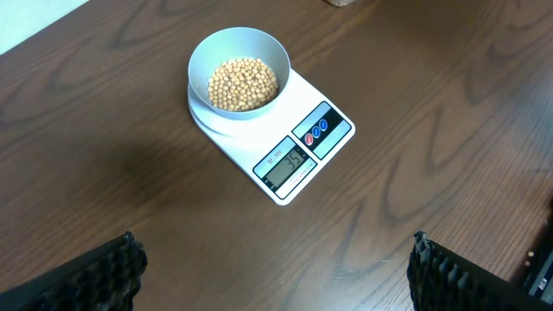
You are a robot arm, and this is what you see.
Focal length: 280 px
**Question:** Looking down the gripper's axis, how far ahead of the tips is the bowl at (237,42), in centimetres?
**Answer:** 31.6 centimetres

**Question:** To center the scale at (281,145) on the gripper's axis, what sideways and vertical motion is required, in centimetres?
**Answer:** 0.3 centimetres right / 7.8 centimetres down

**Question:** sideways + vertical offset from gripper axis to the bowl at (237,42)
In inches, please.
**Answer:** 2.1 inches left / 1.7 inches up

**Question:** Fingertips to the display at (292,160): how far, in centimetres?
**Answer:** 27.1 centimetres

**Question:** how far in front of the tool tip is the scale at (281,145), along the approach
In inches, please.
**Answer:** 10.4 inches

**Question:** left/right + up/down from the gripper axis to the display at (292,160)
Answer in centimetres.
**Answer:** 1.8 centimetres right / 9.4 centimetres down

